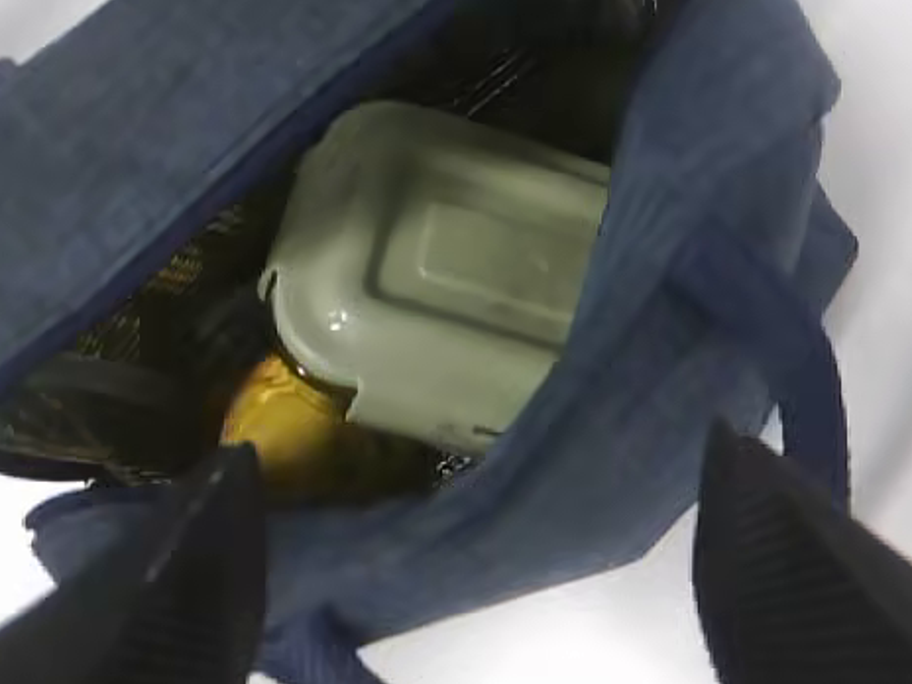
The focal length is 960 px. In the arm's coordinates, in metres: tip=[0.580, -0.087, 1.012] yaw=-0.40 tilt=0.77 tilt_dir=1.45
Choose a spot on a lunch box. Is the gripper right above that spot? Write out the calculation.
Lunch box: at (447, 274)
Where the gripper would land: (576, 537)
Gap right in the image ≈ -0.041 m
Gap up in the image ≈ 0.076 m
Image right, in the arm's axes = (cos(yaw), sin(yaw)) = (cos(-0.40), sin(-0.40)) = (0.921, -0.389)
Image up, in the arm's axes = (-sin(yaw), cos(yaw)) = (0.389, 0.921)
Move = gap right × image right + gap up × image up = -0.041 × (0.921, -0.389) + 0.076 × (0.389, 0.921) = (-0.008, 0.086) m
Goal = tip + move = (0.580, -0.087) + (-0.008, 0.086) = (0.572, -0.001) m
Length of the move = √((-0.008)² + 0.086²) = 0.086 m
Lined up (within 0.02 m)? 0.086 ≥ 0.02, so no
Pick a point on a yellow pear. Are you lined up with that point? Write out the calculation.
Yellow pear: at (280, 419)
Where the gripper would land: (576, 537)
Gap right in the image ≈ -0.084 m
Gap up in the image ≈ 0.035 m
Image right, in the arm's axes = (cos(yaw), sin(yaw)) = (cos(-0.40), sin(-0.40)) = (0.921, -0.389)
Image up, in the arm's axes = (-sin(yaw), cos(yaw)) = (0.389, 0.921)
Move = gap right × image right + gap up × image up = -0.084 × (0.921, -0.389) + 0.035 × (0.389, 0.921) = (-0.064, 0.065) m
Goal = tip + move = (0.580, -0.087) + (-0.064, 0.065) = (0.516, -0.022) m
Length of the move = √((-0.064)² + 0.065²) = 0.091 m
Lined up (within 0.02 m)? 0.091 ≥ 0.02, so no
